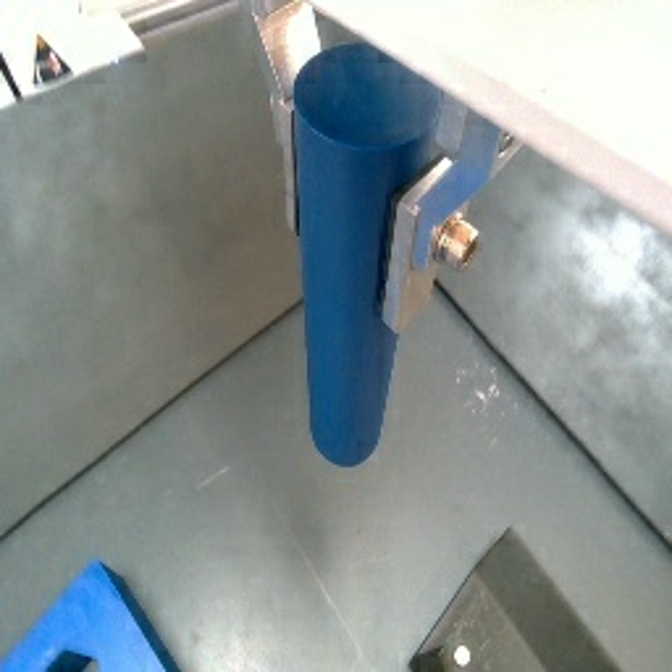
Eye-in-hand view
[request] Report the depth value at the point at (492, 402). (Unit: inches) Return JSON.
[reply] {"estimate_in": 16.0}
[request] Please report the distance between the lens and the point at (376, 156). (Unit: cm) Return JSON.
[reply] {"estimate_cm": 11.1}
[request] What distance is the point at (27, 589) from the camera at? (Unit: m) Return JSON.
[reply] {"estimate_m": 0.304}
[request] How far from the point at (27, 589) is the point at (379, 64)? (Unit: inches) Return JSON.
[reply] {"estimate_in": 14.2}
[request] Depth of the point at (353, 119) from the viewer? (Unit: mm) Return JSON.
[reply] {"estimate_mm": 115}
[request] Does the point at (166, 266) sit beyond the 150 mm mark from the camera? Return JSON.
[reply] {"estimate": true}
